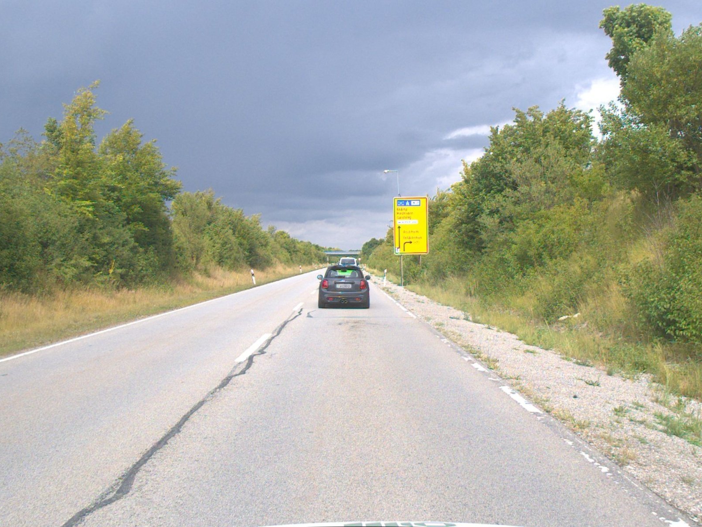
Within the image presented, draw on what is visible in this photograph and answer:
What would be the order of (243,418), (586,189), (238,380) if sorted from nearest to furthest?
(243,418) < (238,380) < (586,189)

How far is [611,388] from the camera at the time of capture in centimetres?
949

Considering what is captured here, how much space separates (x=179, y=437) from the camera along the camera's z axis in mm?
6171

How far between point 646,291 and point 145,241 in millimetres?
27071

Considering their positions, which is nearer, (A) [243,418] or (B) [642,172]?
(A) [243,418]

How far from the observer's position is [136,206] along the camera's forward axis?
33.1 meters

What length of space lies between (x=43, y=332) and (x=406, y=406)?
10986 millimetres

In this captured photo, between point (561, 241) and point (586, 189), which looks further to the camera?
point (586, 189)

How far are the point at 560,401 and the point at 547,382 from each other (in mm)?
1693

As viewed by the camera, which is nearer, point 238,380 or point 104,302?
point 238,380

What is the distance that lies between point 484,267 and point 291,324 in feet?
45.6

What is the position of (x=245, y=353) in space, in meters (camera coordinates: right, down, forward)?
(-1.74, 1.42, 11.76)

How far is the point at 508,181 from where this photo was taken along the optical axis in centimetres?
3007

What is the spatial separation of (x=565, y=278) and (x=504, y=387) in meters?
13.8

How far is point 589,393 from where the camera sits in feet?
29.1

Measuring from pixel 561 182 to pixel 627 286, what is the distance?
50.2ft

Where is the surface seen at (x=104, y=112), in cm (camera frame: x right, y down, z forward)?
(-1011, -592, 2922)

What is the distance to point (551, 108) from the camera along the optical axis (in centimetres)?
3553

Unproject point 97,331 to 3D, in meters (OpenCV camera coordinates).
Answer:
(-5.57, 1.42, 15.68)

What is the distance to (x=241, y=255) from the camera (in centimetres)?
6760

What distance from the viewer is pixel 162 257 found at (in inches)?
1465

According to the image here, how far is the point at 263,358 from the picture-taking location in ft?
37.1

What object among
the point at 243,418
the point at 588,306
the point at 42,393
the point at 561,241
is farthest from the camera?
the point at 561,241
